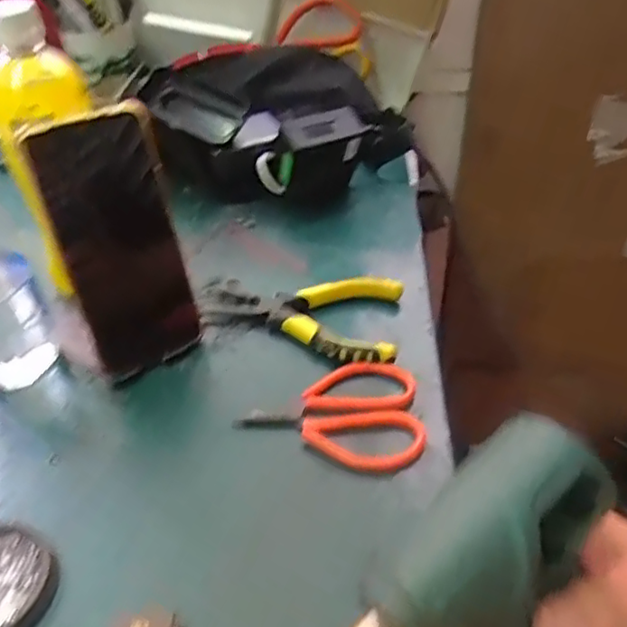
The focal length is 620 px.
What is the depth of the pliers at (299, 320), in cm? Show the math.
Edges: (198, 306), (398, 302)
Real size across the view ≈ 15.0 cm
Apparent size = sqrt((398 - 198)^2 + (306 - 302)^2) = 200 px
Distance from the camera = focal length * real size / apparent size = 620 * 15.0 / 200 = 46.5 cm
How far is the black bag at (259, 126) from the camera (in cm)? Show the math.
Edges: (166, 165), (404, 119)
Real size across the view ≈ 24.0 cm
Apparent size = sqrt((404 - 166)^2 + (165 - 119)^2) = 242 px
Distance from the camera = focal length * real size / apparent size = 620 * 24.0 / 242 = 61.5 cm
